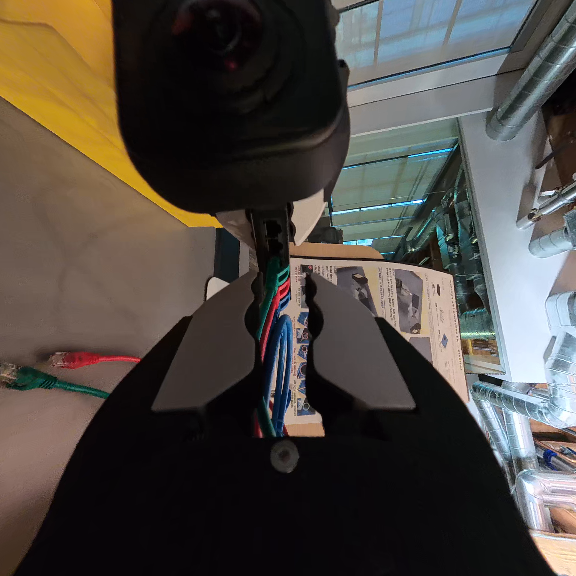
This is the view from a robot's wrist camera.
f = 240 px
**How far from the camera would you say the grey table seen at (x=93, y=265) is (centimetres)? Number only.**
26.0

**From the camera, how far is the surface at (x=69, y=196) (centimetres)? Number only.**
24.0

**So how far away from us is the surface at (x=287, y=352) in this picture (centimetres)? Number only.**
21.4

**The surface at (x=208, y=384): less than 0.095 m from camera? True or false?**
True

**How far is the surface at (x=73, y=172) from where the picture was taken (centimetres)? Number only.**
24.5

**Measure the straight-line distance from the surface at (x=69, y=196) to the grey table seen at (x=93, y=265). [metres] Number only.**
0.070

